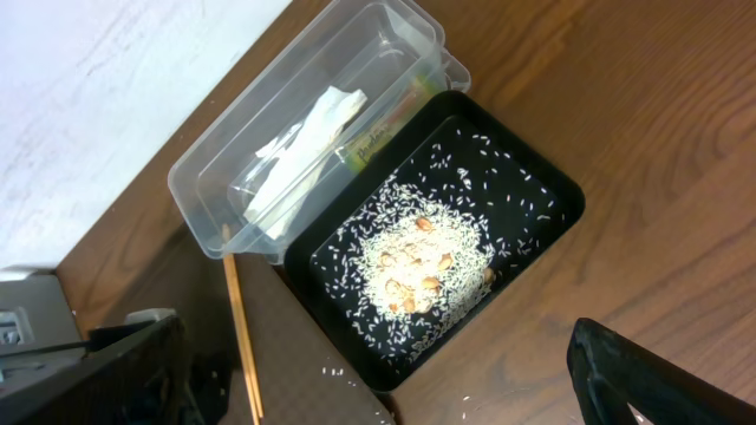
<question>If the black tray at pixel [526, 182] gets towed away from the middle of the image, which side goes last, right or left?
A. right
B. left</question>
<answer>B</answer>
<question>To spot the black tray at pixel [526, 182] near the end of an edge-to-edge sweep of the photo, should the sweep begin at the left or right edge?
A. right
B. left</question>
<answer>B</answer>
